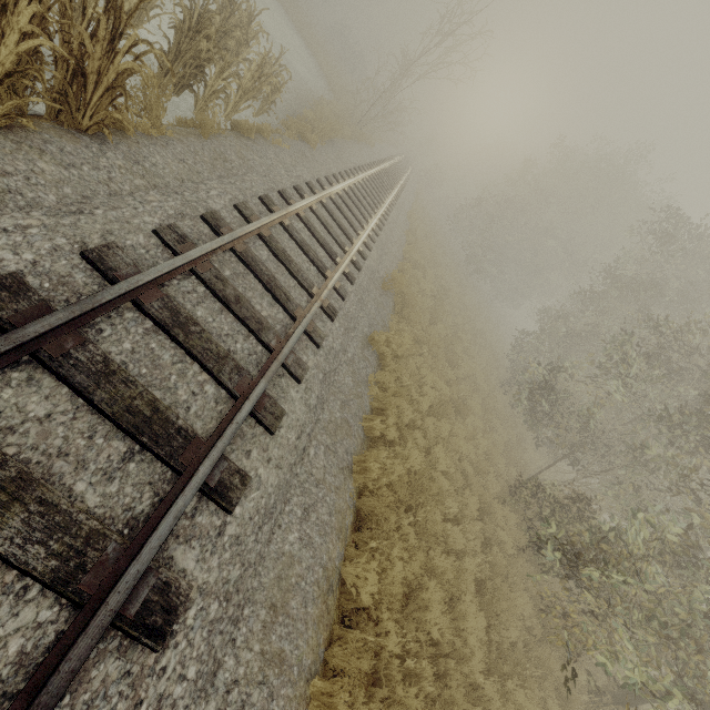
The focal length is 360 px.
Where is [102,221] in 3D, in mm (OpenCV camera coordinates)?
(-2560, -1356, 3602)

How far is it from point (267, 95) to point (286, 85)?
727cm

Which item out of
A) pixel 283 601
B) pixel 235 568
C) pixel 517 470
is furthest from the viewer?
pixel 517 470

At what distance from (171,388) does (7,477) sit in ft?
4.27

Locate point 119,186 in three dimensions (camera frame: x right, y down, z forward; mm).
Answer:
(-2781, -1983, 4188)

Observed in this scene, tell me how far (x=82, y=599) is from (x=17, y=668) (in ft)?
1.12

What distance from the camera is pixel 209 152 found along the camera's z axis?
6270mm

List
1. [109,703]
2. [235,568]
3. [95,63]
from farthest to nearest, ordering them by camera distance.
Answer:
[95,63] > [235,568] > [109,703]

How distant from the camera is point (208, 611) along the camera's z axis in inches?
103

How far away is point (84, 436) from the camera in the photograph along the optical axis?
8.34ft

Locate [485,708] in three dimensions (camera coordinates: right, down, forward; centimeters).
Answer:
(195, 528, 530)

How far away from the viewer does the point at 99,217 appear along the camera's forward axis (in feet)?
11.8

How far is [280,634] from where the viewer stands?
3.10 meters

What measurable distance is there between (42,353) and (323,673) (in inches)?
159

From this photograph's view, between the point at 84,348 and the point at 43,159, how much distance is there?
2.30 meters

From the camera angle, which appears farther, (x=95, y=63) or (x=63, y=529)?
(x=95, y=63)

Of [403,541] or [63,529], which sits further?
[403,541]

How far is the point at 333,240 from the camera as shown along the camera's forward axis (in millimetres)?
8656

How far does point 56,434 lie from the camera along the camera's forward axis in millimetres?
2414

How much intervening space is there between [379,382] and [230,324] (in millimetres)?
4132

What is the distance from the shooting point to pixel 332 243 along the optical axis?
8492 mm

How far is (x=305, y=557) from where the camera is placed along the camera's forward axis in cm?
369

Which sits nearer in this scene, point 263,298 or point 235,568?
point 235,568
